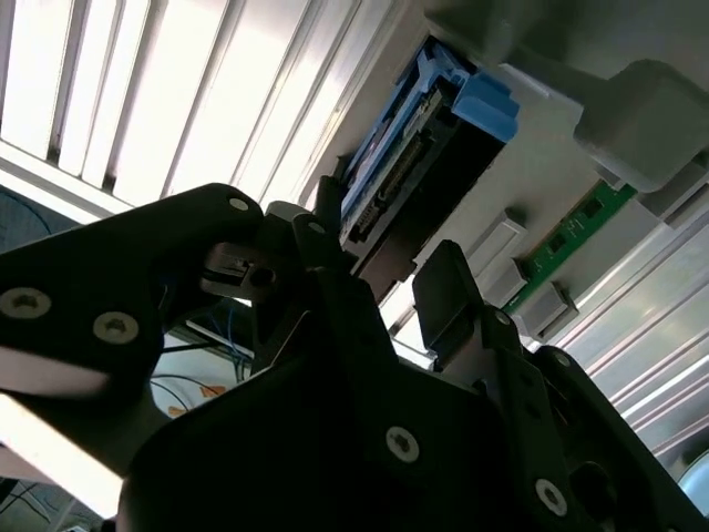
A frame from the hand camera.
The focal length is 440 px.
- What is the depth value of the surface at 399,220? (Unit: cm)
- approximately 13.1 centimeters
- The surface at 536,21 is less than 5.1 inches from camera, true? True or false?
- false
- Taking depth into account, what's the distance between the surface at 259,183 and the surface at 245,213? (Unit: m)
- approximately 0.200 meters
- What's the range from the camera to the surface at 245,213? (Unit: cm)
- approximately 10.5 centimeters
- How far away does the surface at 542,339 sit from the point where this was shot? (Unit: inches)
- approximately 12.1 inches
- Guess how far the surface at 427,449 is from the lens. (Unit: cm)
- approximately 6.5 centimeters
